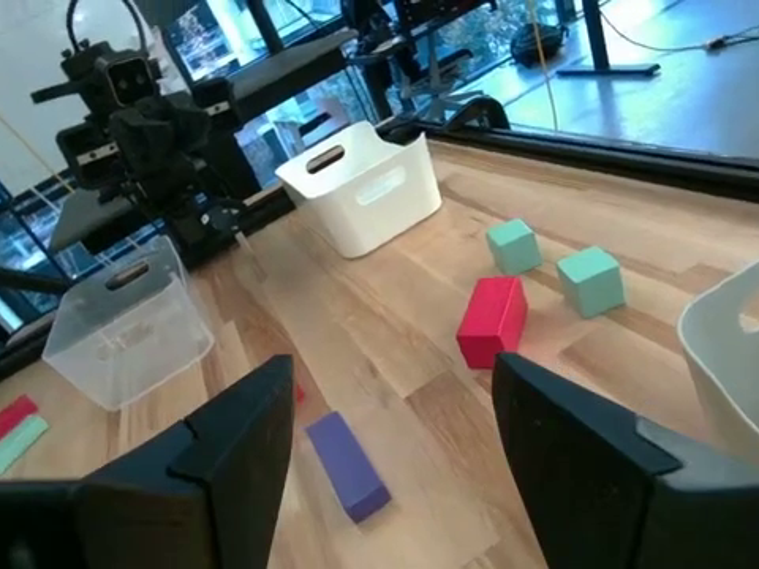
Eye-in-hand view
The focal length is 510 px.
### Should a helper move the teal block at (589, 269) left or right, as seen here, to put it in line with the gripper?
left

### In terms of the image's left and right, which way does the teal block at (589, 269) go to reach the purple-blue block at (361, 489)?
left

### With this view, which vertical direction should the gripper go to avoid bumping into the purple-blue block at (361, 489)?
up

